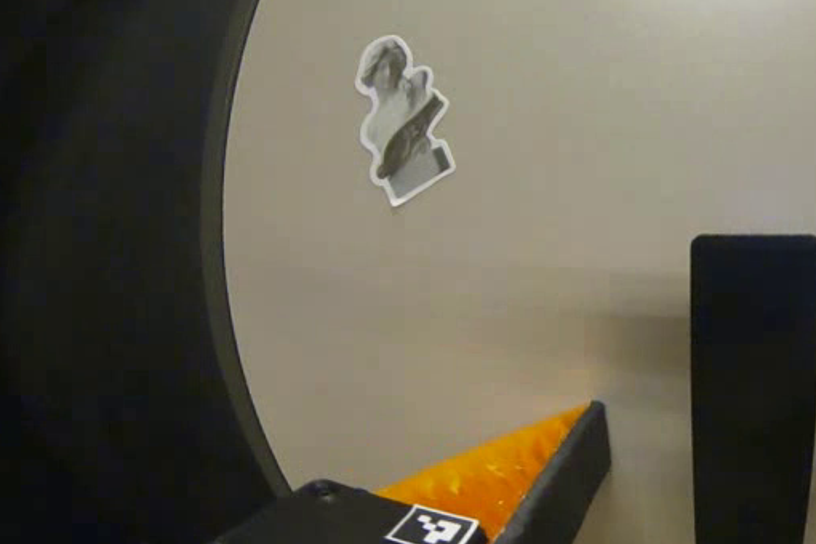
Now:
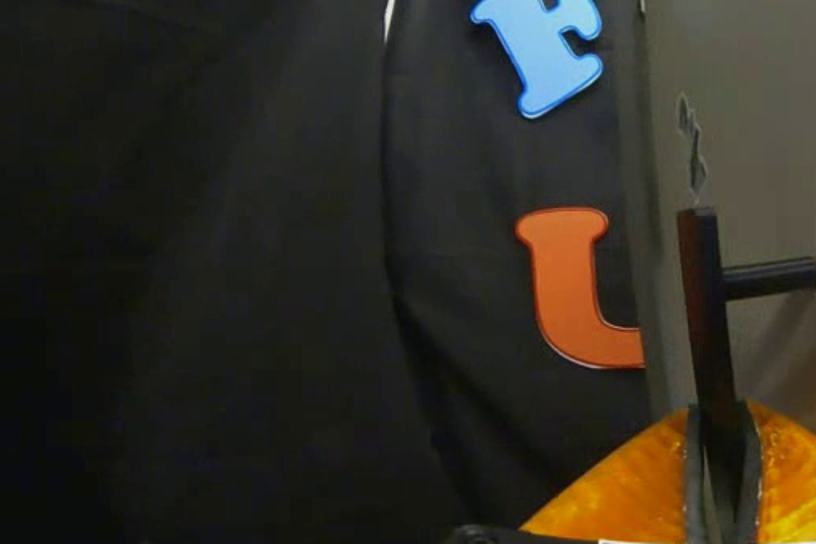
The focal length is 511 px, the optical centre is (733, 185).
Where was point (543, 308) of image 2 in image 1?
hidden
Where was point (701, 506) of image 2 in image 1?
on the gripper
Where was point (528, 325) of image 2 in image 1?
hidden
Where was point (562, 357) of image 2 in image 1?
hidden
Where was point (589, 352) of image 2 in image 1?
hidden
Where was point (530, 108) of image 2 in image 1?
hidden
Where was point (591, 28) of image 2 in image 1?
out of view
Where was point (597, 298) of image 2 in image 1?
hidden
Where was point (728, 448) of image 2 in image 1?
on the gripper
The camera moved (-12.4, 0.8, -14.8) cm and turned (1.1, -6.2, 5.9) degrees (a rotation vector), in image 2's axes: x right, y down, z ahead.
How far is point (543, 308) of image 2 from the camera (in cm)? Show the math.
In image 1: hidden, so can't triangulate
Estimated depth ≈ 67.8 cm
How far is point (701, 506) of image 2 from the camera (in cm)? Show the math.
In image 1: it moves with the camera, so can't triangulate
Estimated depth ≈ 8.3 cm
